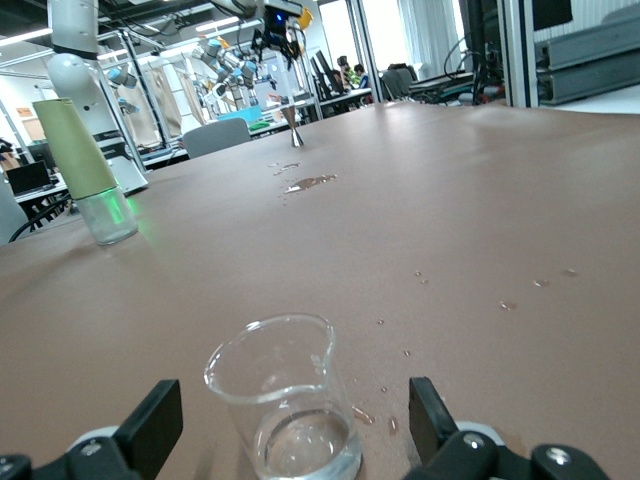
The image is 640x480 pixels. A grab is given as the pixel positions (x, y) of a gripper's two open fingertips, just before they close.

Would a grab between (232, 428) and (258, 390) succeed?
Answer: Yes

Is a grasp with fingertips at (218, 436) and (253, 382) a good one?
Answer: Yes

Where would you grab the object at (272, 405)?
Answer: [[228, 431], [257, 388]]

